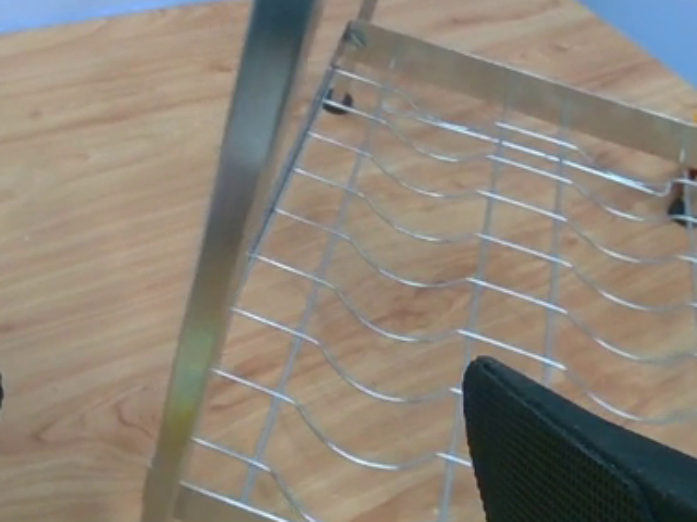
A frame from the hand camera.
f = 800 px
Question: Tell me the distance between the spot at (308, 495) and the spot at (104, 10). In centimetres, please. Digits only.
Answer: 42

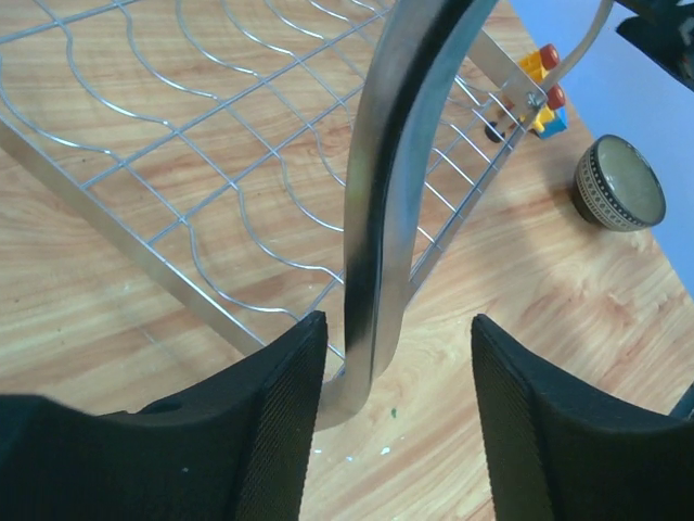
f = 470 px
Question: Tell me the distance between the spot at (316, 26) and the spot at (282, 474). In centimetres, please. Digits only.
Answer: 43

